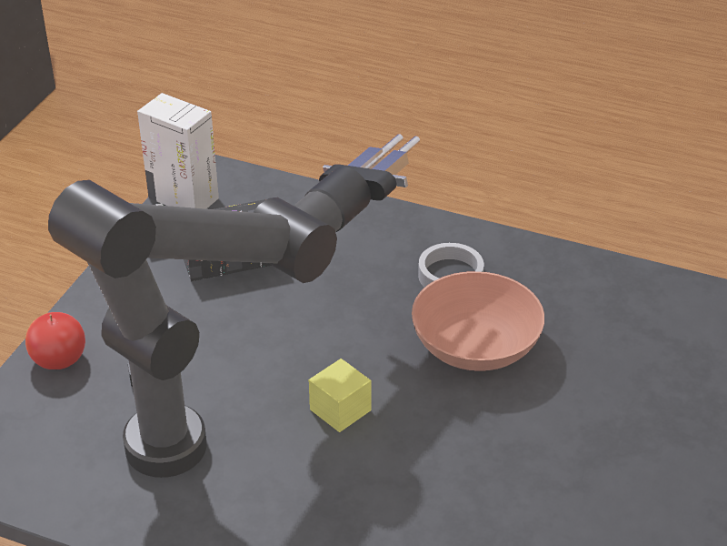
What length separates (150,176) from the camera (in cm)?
214.4

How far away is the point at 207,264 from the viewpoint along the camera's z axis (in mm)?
2015

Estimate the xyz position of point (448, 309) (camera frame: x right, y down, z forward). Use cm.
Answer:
(11.8, 5.1, 195.1)

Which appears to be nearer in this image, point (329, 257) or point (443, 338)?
point (329, 257)

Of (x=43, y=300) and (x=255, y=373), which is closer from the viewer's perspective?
(x=255, y=373)

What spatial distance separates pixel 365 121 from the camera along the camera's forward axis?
356.5cm

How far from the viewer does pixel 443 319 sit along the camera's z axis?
1943 mm

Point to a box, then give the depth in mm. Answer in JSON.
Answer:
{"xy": [178, 153], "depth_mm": 2076}

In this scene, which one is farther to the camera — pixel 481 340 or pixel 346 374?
pixel 481 340

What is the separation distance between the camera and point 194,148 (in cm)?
206.8

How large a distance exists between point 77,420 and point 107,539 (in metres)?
0.204

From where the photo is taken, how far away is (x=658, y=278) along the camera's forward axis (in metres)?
2.029

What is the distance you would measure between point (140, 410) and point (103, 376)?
19.4 cm

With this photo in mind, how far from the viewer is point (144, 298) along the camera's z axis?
1.564 meters

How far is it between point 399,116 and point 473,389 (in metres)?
1.810

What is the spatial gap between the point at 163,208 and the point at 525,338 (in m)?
0.588

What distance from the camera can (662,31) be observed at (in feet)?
12.790

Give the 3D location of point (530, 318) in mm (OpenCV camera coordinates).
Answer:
(228, 61, 1917)
